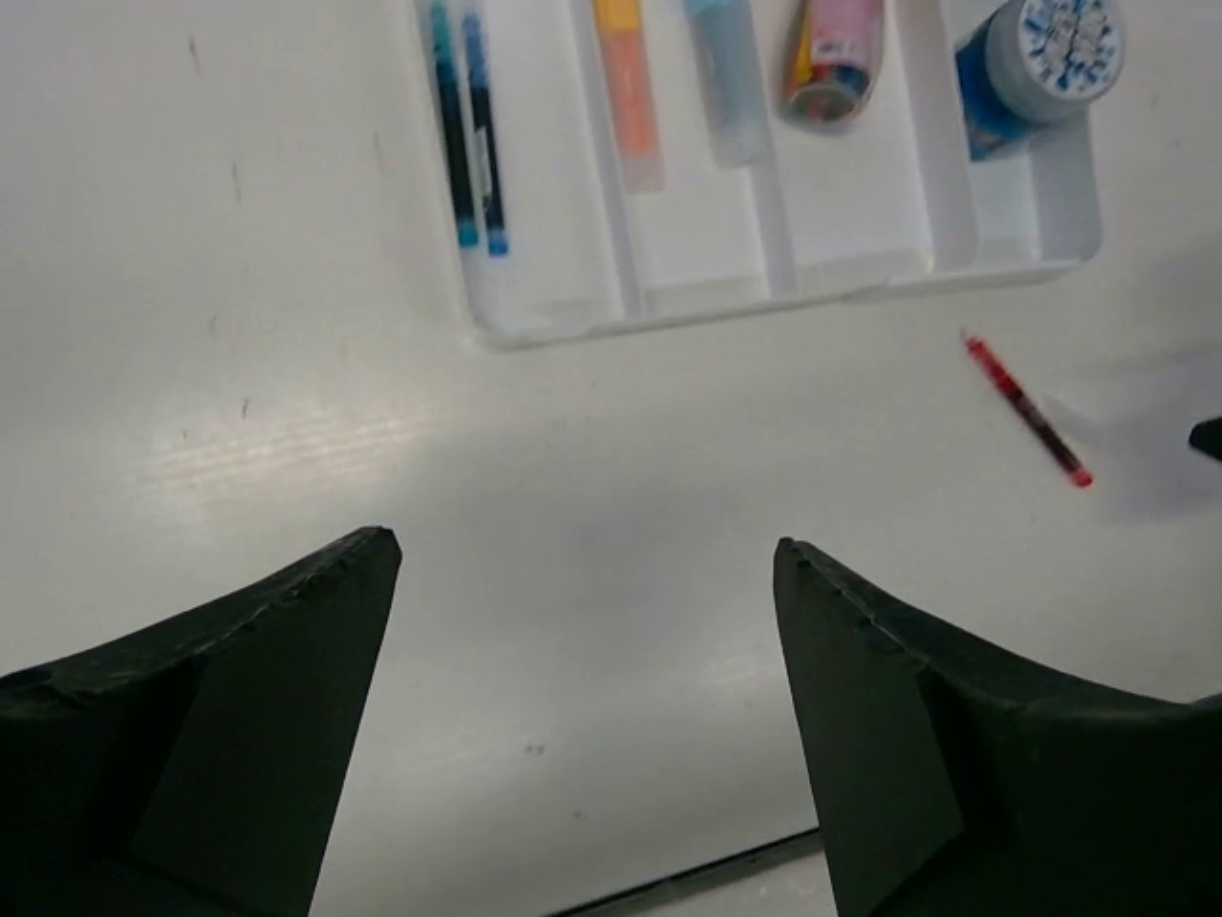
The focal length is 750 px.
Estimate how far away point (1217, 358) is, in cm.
46.5
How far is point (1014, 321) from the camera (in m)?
0.430
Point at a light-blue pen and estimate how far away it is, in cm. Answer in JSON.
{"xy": [722, 33], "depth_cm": 36.6}
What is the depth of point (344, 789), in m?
0.349
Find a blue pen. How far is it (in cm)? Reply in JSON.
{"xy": [472, 33], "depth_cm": 35.4}
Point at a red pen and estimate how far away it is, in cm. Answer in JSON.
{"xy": [978, 348], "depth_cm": 42.3}
